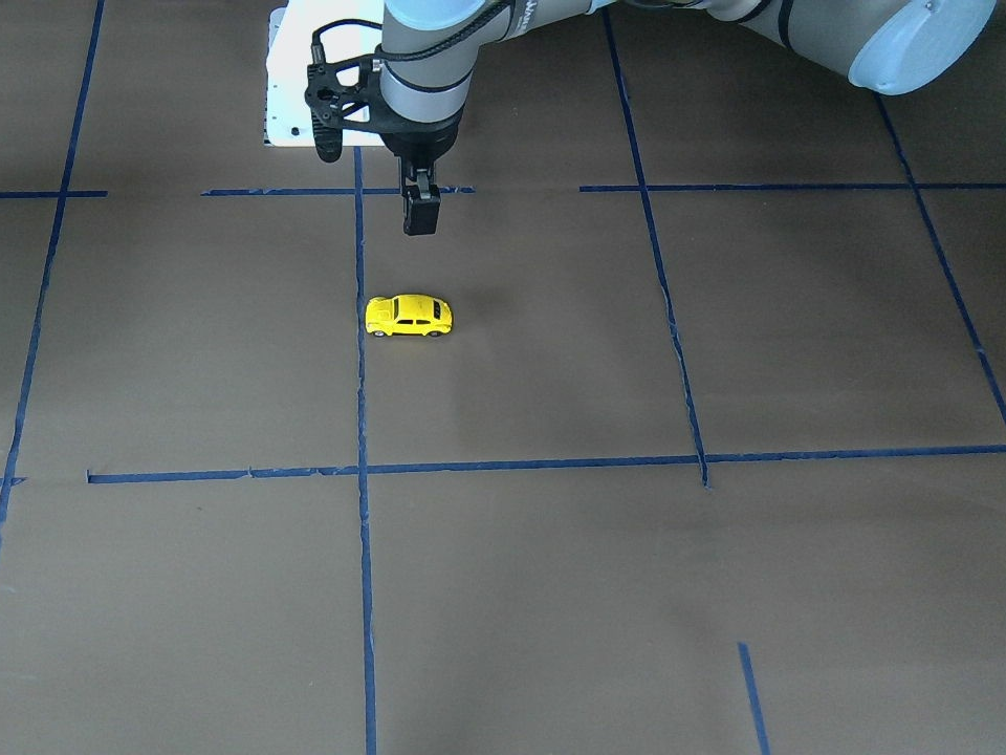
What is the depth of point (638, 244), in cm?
97.8
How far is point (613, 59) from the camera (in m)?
1.123
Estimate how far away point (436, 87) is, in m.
0.558
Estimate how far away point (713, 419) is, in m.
0.879
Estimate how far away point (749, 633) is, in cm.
77.9
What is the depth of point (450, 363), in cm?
89.2
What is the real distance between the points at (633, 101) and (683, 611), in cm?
73.2
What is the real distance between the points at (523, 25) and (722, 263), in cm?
56.3
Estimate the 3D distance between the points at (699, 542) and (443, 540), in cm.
28.9
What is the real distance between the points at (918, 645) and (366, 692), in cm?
59.4
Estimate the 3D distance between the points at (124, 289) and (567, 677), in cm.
69.6
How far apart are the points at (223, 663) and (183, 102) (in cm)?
77.1
